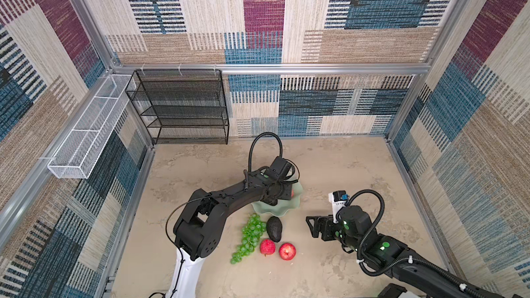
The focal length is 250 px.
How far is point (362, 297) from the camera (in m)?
0.80
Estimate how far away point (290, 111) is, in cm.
116.9
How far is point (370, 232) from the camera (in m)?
0.60
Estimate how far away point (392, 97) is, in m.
1.11
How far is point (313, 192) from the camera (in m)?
1.05
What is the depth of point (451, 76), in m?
0.87
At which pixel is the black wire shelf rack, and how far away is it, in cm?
(177, 106), 113.0 cm
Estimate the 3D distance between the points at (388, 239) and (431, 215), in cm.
53.3
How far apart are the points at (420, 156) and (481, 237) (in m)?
0.38
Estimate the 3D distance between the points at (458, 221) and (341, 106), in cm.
62.5
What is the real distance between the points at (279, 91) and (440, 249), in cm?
87.5
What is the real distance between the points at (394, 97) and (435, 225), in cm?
55.5
